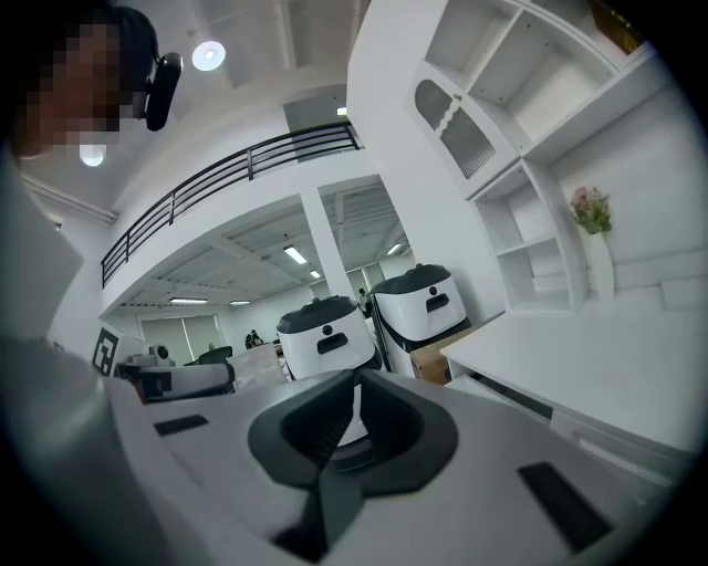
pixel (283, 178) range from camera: 171 centimetres
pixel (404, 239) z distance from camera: 575 centimetres
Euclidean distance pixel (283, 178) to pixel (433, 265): 193 centimetres
